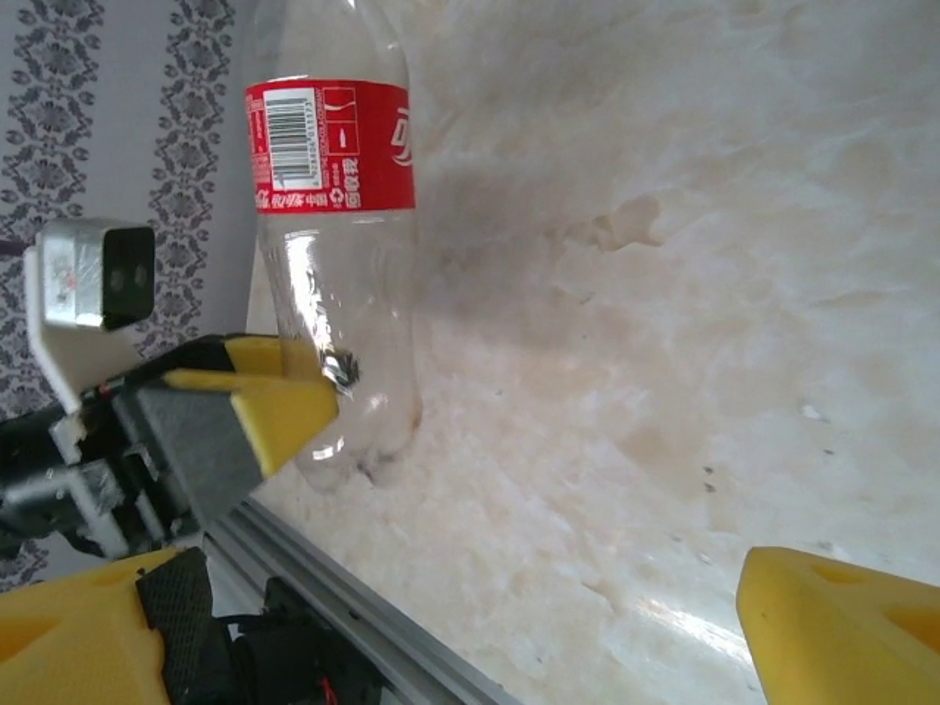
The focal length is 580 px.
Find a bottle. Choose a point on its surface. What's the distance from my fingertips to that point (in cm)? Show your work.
Where the fingertips would meet: at (474, 576), depth ≈ 9.3 cm
Bottle: at (328, 74), depth ≈ 19.7 cm
Forward = object depth - fingertip depth = 19.7 - 9.3 = 10.4 cm
Right of the fingertips ≈ -4.9 cm
Down from the fingertips ≈ -13.3 cm
Distance = sqrt(forward^2 + right^2 + down^2) = sqrt(10.4^2 + (-4.9)^2 + (-13.3)^2) = 17.6 cm
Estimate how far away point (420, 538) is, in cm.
41.3
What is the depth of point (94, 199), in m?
0.627
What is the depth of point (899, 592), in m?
0.073
